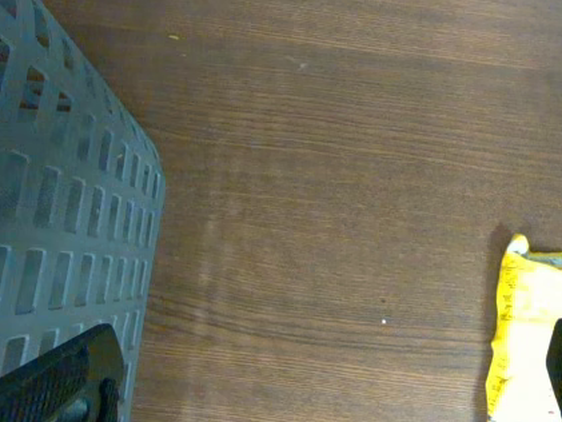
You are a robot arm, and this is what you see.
the yellow packet side relative to gripper (left/right) ... right
TCP advance needed to reach the grey crate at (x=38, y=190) ... 10 cm
approach-axis distance from the fingertips to the yellow packet ... 21 cm
